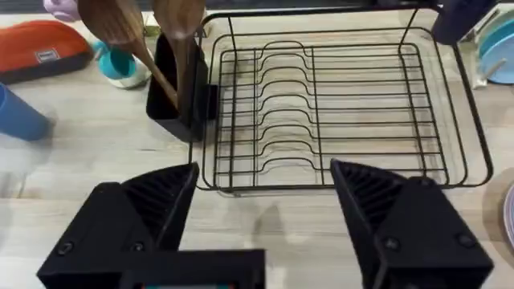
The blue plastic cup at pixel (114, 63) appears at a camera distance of 19.3 inches.
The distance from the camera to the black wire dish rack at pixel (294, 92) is 21.0 inches.
